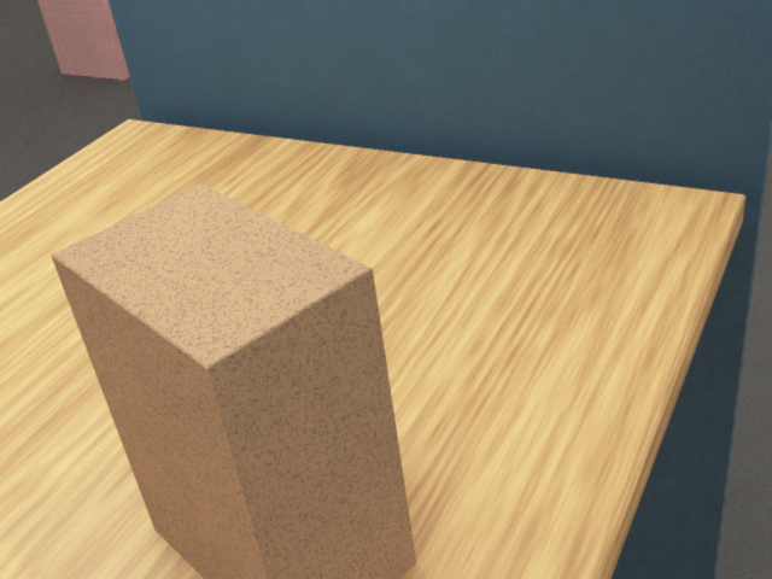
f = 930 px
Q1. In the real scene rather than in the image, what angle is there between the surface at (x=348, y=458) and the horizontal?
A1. 90 degrees

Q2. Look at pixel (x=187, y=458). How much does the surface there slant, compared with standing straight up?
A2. 0 degrees

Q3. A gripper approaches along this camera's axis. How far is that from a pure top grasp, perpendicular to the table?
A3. 56 degrees

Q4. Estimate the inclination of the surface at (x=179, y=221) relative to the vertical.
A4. 90 degrees

